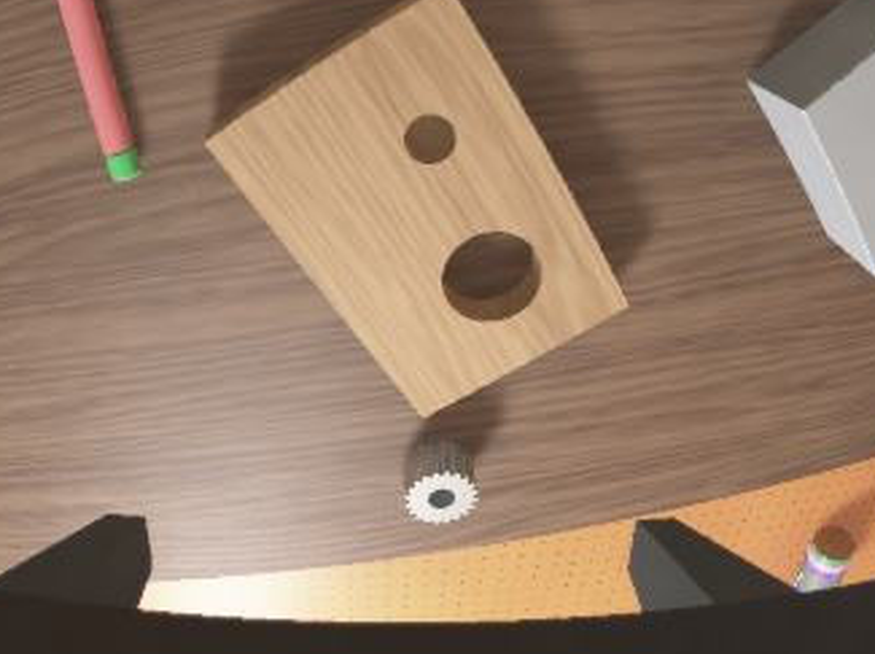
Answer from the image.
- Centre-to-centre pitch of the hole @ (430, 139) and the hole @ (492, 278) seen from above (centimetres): 5.2
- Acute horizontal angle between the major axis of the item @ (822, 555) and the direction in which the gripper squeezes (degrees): 84
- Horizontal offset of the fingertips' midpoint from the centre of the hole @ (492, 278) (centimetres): 4.0
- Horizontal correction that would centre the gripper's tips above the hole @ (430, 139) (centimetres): 4.4
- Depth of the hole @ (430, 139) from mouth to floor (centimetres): 0.9
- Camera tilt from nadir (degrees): 33
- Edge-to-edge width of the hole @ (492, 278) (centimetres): 3.4
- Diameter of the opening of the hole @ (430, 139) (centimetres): 1.6
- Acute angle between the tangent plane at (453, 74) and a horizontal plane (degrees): 0
